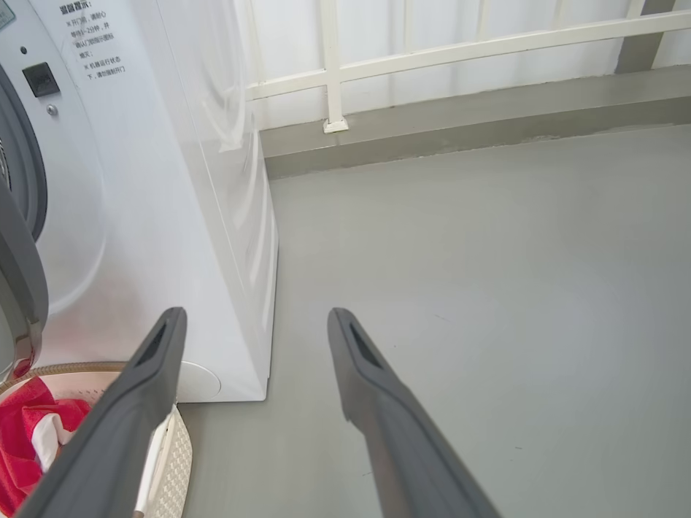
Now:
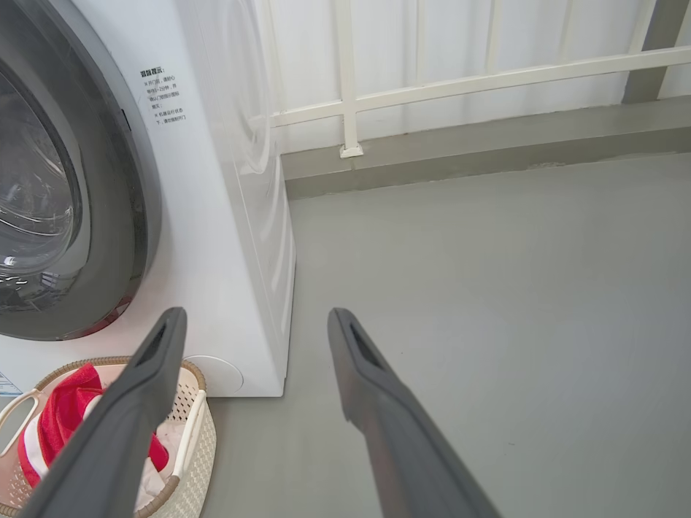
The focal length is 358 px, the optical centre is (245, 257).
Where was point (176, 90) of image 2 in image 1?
[109, 31]
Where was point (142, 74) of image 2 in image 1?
[63, 10]
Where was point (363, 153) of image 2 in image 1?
[348, 127]
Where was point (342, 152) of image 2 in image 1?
[326, 127]
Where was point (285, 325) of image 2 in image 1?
[267, 318]
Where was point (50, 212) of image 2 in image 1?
out of view
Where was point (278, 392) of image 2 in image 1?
[260, 395]
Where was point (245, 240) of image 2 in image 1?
[214, 227]
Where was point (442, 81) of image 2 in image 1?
[431, 48]
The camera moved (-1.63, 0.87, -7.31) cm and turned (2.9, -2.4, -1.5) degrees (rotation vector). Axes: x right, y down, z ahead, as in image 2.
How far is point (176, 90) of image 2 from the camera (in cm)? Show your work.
In image 1: (109, 31)
Lens distortion: small
Corrected for the turn = (109, 31) rotated by (-2.9, 2.4, 1.5) degrees = (135, 55)
Parallax in x = 135 − 176 = -41 px
Pixels from centre = 135 − 245 = -110 px
Depth = (focal length × move right − pixels from centre × move ahead) / parallax = (358 × (-1.63) − (-110) × (-7.31)) / (-41) = (-583.54 − 804.1) / (-41) = -1387.64 / (-41) = 33.8 cm
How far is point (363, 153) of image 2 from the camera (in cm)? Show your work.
In image 1: (348, 127)
Lens distortion: small
Corrected for the turn = (348, 127) rotated by (-2.9, 2.4, 1.5) degrees = (366, 149)
Parallax in y = 149 − 153 = -4 px, too small to triangulate
Estimated depth ≈ 122.0 cm
